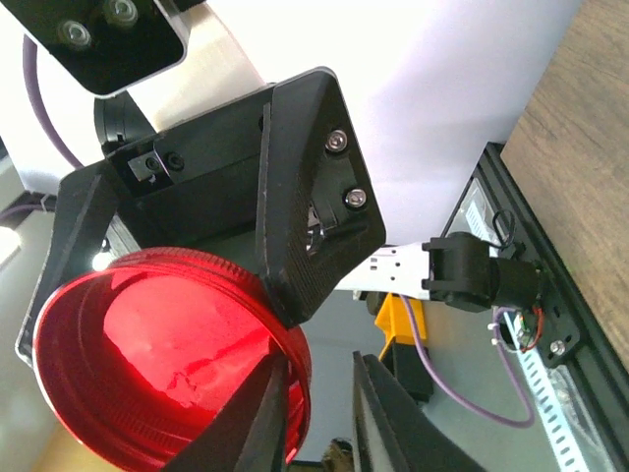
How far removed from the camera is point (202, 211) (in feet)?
0.522

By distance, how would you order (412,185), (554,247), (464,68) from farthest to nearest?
1. (412,185)
2. (464,68)
3. (554,247)

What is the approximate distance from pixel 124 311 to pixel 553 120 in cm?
58.2

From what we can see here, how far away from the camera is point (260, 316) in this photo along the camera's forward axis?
0.077m

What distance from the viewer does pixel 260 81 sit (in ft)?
0.517

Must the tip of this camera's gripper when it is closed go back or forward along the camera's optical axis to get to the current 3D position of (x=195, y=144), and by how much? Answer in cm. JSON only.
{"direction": "forward", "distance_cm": 4.8}

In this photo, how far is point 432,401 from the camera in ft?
2.472

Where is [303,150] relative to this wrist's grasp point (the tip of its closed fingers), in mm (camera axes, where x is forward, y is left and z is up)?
(5, 4, 57)

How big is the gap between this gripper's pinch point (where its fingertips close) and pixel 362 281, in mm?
392

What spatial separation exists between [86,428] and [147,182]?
0.098 meters

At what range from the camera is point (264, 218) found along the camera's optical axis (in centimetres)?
8.7

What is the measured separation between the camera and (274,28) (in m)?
0.585

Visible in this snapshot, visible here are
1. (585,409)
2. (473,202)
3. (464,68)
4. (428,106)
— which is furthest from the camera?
(473,202)

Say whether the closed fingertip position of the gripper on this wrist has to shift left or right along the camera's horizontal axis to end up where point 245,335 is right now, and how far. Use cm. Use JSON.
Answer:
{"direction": "left", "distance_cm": 1.9}

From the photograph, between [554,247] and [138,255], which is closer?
[138,255]

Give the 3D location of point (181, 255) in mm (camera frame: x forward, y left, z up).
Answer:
(83, 29, -4)

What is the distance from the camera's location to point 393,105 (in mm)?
664

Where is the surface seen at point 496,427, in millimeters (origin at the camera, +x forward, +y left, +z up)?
(530, -257, -267)

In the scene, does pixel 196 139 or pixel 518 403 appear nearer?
pixel 196 139

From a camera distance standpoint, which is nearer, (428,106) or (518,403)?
(518,403)

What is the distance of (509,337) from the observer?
531 millimetres

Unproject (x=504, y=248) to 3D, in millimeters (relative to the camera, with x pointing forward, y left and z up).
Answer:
(557, -281, -18)

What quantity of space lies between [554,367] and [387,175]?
0.448 m

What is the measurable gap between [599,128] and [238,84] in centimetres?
45.1

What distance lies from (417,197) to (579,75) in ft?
1.204

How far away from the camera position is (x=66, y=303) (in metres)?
0.090

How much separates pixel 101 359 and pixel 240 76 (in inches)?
4.42
